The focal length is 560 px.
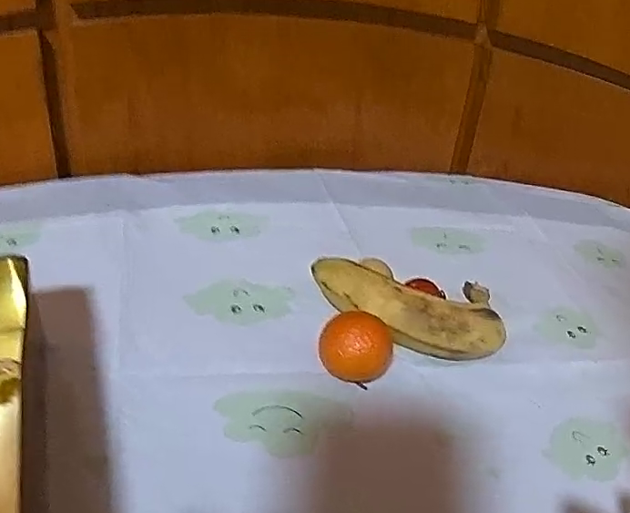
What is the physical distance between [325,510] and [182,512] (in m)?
0.063

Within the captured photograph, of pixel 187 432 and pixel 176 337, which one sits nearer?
pixel 187 432

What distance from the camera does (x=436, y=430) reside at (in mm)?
282

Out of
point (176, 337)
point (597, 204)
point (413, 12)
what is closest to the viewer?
point (176, 337)

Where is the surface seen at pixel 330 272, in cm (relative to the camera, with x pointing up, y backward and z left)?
(-1.0, -34.8, -1.0)

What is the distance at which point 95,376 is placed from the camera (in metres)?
0.273

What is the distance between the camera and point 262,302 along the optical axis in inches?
13.84

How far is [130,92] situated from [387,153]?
0.818ft

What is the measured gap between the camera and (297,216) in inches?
17.63

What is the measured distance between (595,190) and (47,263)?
616 mm

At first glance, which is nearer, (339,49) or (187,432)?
(187,432)

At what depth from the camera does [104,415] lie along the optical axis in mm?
252

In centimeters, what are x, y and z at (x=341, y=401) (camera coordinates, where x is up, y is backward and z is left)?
(-7.5, -28.8, -1.5)

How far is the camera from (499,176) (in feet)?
1.984

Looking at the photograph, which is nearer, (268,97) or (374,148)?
(268,97)

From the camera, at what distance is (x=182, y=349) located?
0.303m

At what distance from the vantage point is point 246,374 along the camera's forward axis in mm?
293

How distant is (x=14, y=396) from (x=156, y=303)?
108 mm

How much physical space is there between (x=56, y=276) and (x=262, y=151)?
24.5 centimetres

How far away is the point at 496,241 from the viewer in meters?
0.477

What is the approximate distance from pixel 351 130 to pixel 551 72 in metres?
0.237

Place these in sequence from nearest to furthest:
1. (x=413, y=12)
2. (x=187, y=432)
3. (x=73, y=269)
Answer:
(x=187, y=432) → (x=73, y=269) → (x=413, y=12)

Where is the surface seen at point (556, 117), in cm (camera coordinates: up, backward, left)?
(17.3, -58.2, -27.2)
